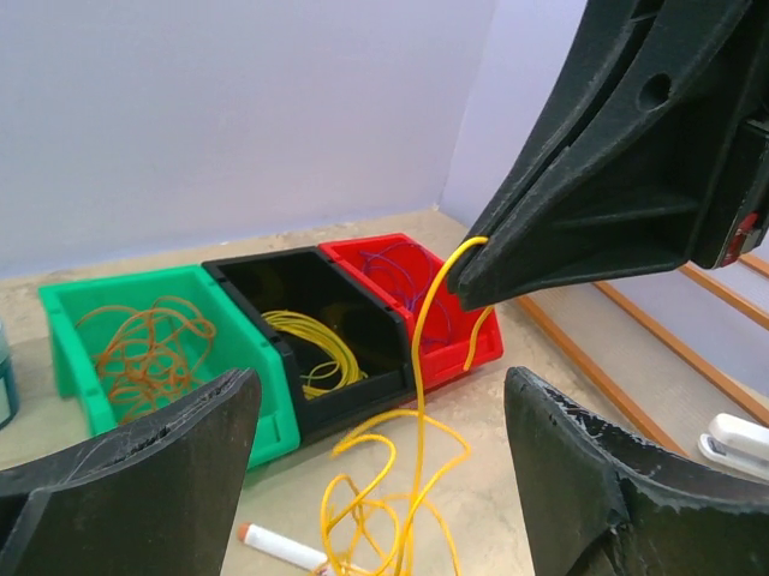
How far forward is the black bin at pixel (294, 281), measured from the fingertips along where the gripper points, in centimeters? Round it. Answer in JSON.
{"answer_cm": 28}
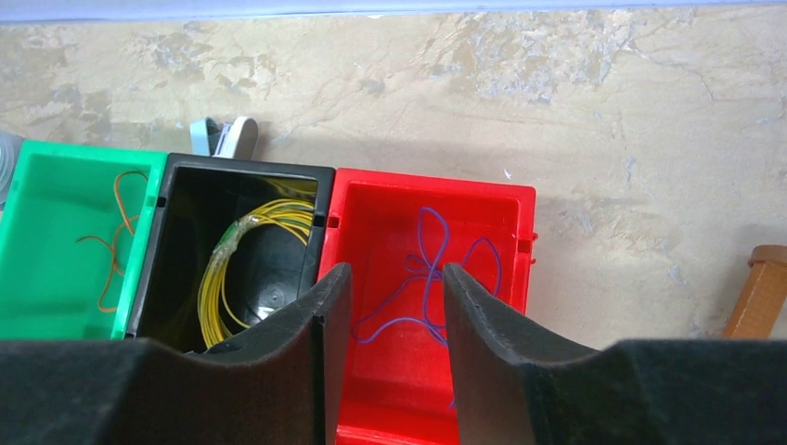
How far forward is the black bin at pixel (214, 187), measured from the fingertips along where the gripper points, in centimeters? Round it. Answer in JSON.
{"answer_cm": 13}
